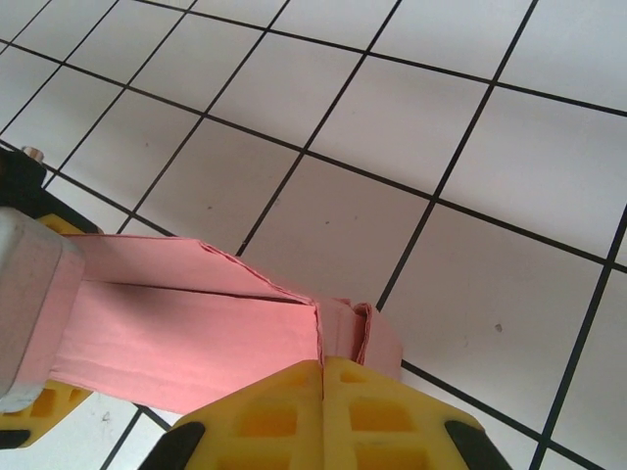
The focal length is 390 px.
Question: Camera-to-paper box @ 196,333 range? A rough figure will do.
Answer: Roughly 132 mm

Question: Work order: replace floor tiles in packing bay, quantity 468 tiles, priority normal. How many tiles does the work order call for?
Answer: 468 tiles

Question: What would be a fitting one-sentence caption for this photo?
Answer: Yellow gripper fingers meet at the edge of an open pink box above a white tiled floor.

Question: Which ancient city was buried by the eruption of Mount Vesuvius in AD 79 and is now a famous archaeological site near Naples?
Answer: The city was Pompeii.

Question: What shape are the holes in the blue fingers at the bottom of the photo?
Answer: The fingers are yellow, not blue; their holes are roughly four-sided

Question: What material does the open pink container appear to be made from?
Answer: Cardboard or stiff paper

